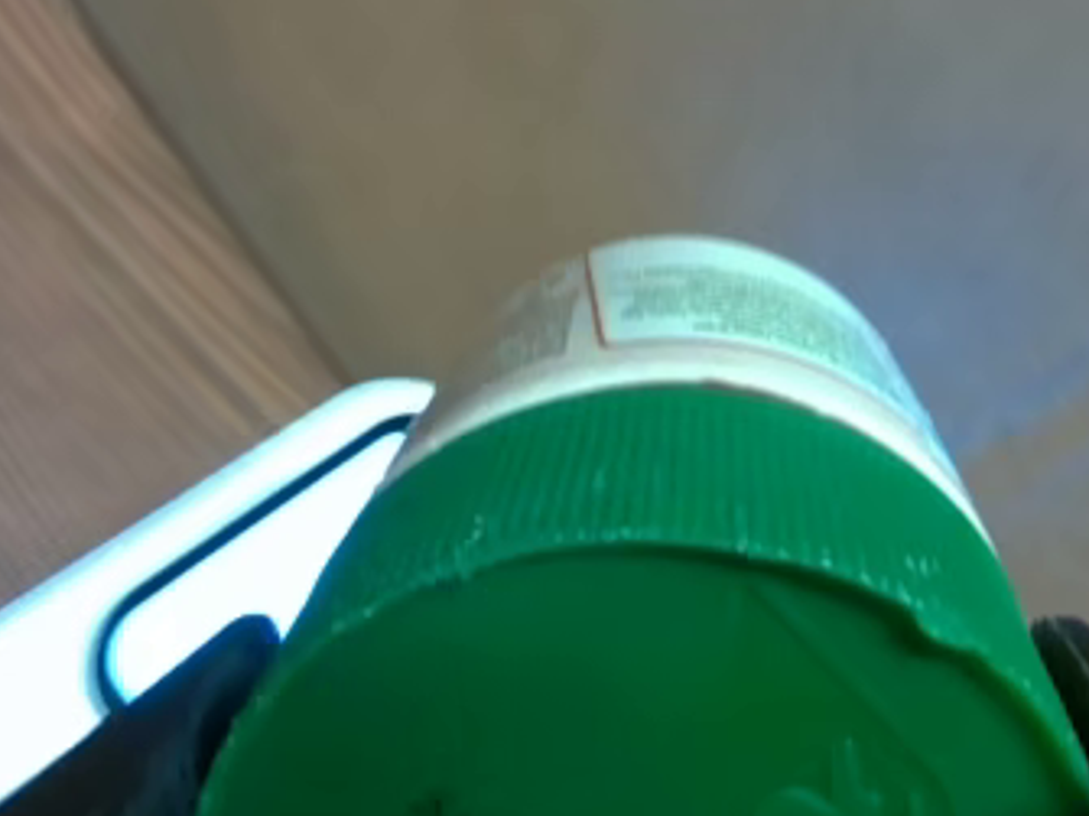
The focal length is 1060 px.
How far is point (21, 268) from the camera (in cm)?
29.1
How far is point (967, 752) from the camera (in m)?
0.07
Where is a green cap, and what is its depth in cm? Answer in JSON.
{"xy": [664, 664], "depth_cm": 6.5}
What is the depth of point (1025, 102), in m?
0.20
